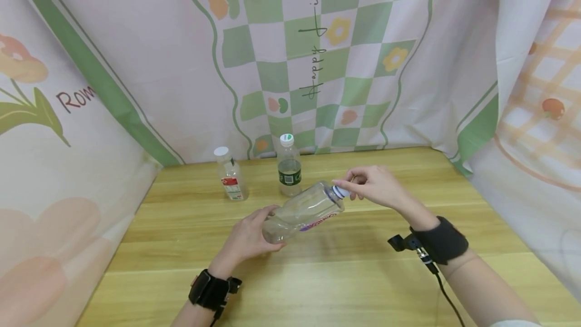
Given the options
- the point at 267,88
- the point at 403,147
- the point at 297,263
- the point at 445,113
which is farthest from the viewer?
the point at 403,147

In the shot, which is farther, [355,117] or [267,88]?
[355,117]

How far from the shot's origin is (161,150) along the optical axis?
2.422 feet

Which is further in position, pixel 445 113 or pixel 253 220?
pixel 445 113

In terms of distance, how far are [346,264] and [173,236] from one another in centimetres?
45.7

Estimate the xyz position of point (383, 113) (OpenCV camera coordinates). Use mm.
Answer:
(319, -170, 667)

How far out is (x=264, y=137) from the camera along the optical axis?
0.746m

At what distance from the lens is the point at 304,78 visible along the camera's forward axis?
571mm

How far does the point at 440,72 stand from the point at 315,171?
0.457m

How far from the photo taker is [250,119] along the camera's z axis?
2.226ft

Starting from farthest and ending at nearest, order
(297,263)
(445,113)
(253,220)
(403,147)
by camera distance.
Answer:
(403,147) → (445,113) → (297,263) → (253,220)

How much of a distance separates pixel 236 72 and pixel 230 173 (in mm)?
293

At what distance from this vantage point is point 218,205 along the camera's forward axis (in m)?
0.677

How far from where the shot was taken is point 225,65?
1.770 feet

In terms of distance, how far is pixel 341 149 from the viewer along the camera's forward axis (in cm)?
78.5

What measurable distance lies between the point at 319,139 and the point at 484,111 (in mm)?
439

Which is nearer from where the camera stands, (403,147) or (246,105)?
(246,105)

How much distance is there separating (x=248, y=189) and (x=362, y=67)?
506 mm

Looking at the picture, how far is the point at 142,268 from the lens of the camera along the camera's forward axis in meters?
0.528

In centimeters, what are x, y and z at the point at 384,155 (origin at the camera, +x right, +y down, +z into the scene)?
(37.0, -2.9, 76.4)

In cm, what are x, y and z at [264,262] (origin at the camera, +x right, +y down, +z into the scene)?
(-3.7, 26.2, 51.8)

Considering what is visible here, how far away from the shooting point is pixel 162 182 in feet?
2.499

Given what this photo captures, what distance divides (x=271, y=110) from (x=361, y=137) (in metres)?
0.315
